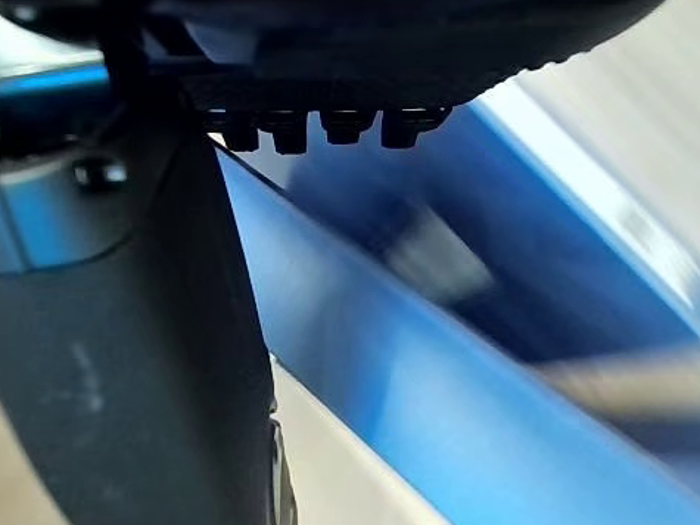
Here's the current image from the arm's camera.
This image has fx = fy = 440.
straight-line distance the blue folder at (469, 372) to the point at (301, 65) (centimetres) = 6.7
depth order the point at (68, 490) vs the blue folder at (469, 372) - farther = blue folder at (469, 372)
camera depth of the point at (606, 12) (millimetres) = 50
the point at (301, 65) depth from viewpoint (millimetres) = 55
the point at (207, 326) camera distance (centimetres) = 6.1
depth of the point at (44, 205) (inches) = 1.7
